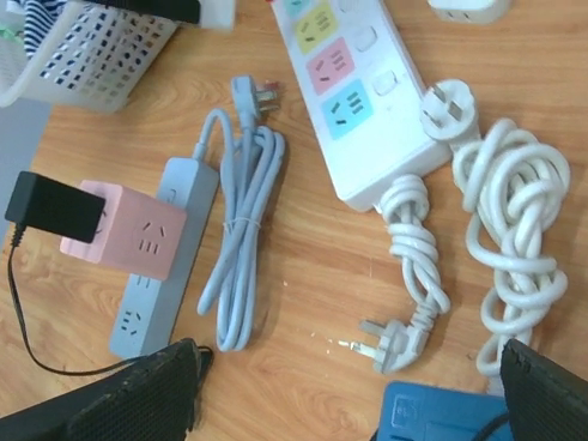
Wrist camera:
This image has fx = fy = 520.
Does the pink socket block seen at (135,242) lie within pixel columns 0 to width / 2? yes
In Hebrew reading order, which of the plug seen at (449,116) or the black adapter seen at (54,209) would be read first? the plug
With the gripper at the image centre, which of its sides is more likely to bump the pink socket block seen at (135,242), left or right? left
If the black adapter were shoved straight away from the plug, which way would it slide in the camera's view, left or right? left
